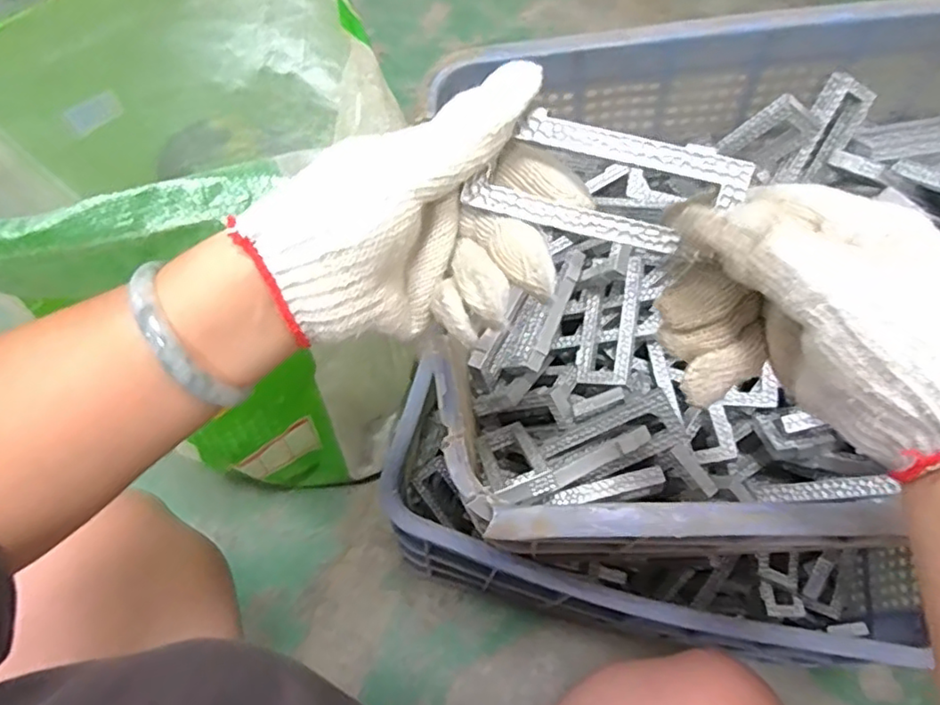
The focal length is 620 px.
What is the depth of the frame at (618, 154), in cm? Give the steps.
Opposite edges: (461, 200), (755, 166)
Actual span ≈ 12.2 cm
Span in pixels = √((755 − 461)² + (200 − 166)²) = 296 px
Distance from the camera = focal length × actual span / span in pixels = 620 × 12.2 / 296 = 25.6 cm
